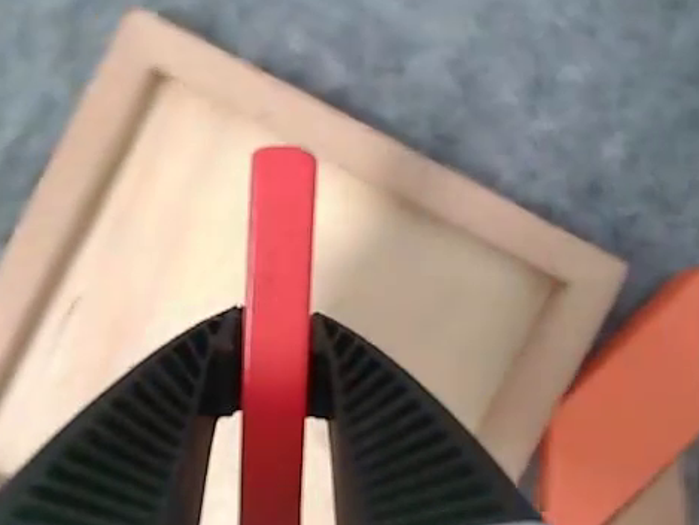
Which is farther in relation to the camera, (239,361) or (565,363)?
(565,363)

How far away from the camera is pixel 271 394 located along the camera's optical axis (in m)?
0.108

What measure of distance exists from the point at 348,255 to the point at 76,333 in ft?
0.223

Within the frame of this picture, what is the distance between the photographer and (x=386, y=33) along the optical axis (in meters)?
0.163

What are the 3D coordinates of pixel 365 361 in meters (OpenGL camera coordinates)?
(0.003, -0.016, -0.115)

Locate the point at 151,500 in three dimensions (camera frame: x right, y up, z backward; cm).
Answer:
(-2.4, -2.9, -8.4)

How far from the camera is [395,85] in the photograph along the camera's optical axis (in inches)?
6.46

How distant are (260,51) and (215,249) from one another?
0.163 ft

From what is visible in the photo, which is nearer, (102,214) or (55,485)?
(55,485)

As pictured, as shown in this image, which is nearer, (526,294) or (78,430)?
(78,430)

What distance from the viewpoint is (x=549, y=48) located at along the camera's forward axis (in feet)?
0.546

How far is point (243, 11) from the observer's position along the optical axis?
16.0 cm

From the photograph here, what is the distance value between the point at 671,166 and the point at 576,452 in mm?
72

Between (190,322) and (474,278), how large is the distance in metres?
0.070

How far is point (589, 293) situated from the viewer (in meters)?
0.161

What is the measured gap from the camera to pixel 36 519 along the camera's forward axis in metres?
0.079

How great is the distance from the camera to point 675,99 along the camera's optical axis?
0.169m
